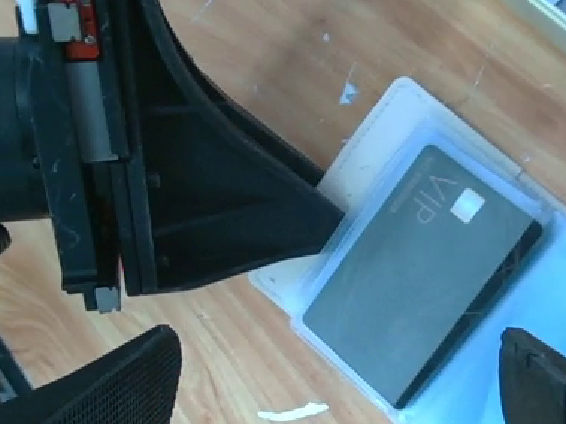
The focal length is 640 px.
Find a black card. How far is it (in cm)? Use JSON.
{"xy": [429, 263], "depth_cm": 23.6}
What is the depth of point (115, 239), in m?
0.201
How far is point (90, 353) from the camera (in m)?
0.323
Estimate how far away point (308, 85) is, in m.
0.281
